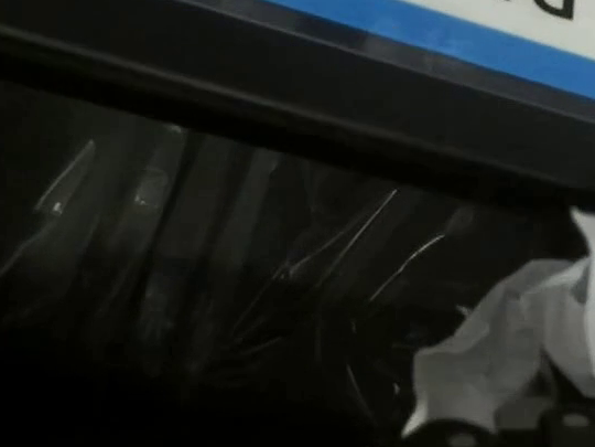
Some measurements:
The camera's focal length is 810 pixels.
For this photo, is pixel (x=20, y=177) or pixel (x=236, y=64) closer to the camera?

pixel (x=236, y=64)

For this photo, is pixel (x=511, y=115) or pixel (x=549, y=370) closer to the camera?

pixel (x=549, y=370)

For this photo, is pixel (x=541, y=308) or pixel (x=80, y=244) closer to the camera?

pixel (x=541, y=308)

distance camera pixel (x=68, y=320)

509 millimetres

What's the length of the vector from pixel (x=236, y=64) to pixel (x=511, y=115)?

61 millimetres

